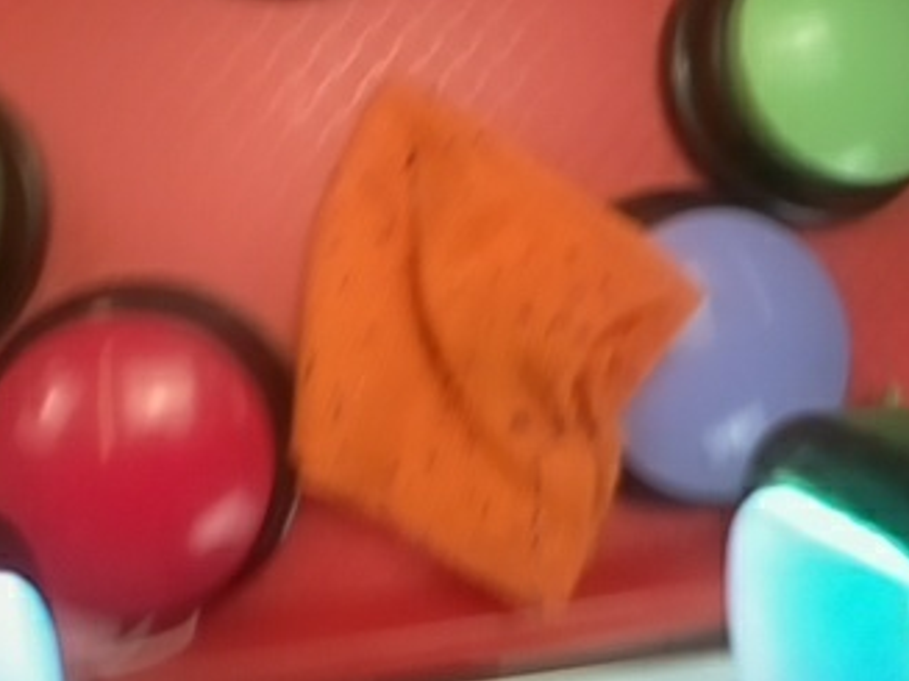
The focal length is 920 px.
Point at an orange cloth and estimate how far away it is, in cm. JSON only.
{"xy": [493, 315], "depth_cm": 21.6}
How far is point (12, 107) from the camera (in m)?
0.25
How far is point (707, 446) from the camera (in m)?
0.23
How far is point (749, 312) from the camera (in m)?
0.23
